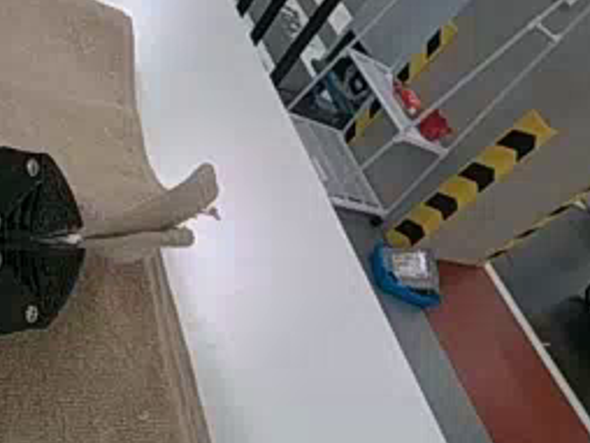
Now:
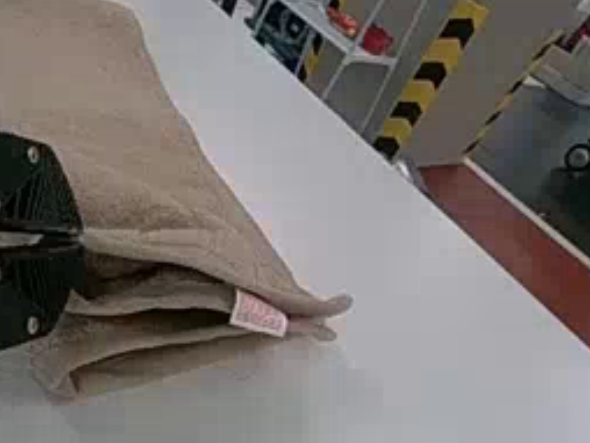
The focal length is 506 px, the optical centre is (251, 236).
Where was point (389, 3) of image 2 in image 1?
[458, 95]
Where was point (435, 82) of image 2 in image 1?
[480, 184]
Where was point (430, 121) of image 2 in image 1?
[462, 221]
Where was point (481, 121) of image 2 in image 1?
[514, 233]
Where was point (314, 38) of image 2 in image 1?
[373, 102]
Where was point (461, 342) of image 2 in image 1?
out of view
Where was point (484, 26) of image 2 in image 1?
[543, 147]
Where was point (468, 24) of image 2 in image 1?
[530, 139]
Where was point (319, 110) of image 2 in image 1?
[341, 254]
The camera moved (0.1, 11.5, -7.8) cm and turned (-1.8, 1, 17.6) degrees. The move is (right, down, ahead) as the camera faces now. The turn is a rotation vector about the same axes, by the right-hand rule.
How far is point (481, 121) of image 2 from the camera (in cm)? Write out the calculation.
In image 1: (514, 233)
Lens distortion: small
Corrected for the turn = (514, 233) rotated by (1.8, -1, -17.6) degrees = (488, 140)
Parallax in y = 140 − 121 = 19 px
Pixels from centre = 140 − 236 = -96 px
Depth = (focal length × move down − pixels from centre × move ahead) ÷ parallax = (506 × 11.5 − (-96) × (-7.8)) ÷ 19 = (5819 − 748.8) ÷ 19 = 5070.2 ÷ 19 = 266.9 cm
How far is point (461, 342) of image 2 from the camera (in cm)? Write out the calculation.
In image 1: out of view, so can't triangulate
Depth ≈ 34.5 cm
